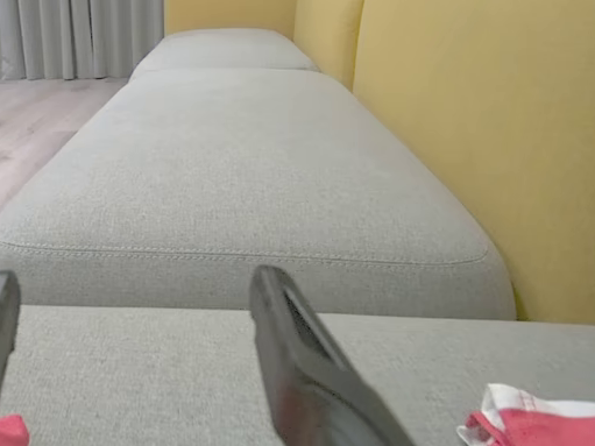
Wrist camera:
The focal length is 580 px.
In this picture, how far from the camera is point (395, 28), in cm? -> 121 centimetres.
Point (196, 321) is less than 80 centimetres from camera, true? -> Yes.
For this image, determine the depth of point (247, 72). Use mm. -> 1404 millimetres.
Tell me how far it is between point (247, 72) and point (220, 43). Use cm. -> 76 centimetres.
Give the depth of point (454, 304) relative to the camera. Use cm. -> 60 centimetres.
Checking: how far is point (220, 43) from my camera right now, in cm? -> 209 centimetres.
